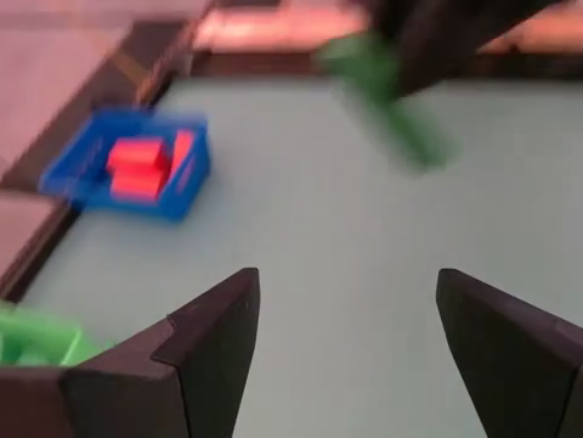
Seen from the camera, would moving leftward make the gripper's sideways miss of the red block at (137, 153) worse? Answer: no
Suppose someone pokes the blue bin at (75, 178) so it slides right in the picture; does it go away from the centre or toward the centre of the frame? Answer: toward the centre
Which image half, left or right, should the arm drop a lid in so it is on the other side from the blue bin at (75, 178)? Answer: right
